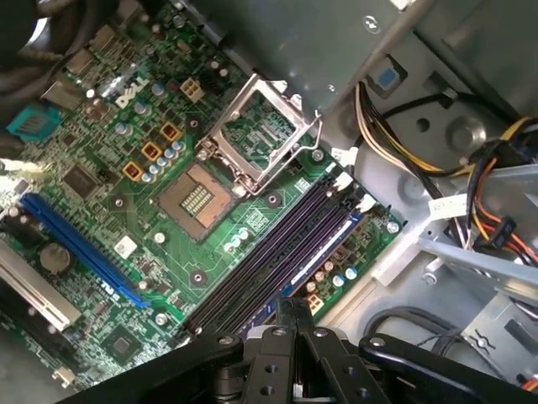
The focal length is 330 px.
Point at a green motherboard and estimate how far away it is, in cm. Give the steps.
Location: (118, 172)
Endpoints: (9, 329), (240, 70)
Size in the image = sqrt((240 - 9)**2 + (329 - 70)**2) = 347 px
True size ~ 24.2 cm
Depth = focal length * true size / size in the image = 330 * 24.2 / 347 = 23.0 cm
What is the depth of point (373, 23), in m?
0.100
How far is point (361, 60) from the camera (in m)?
0.122
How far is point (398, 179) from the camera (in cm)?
24.0
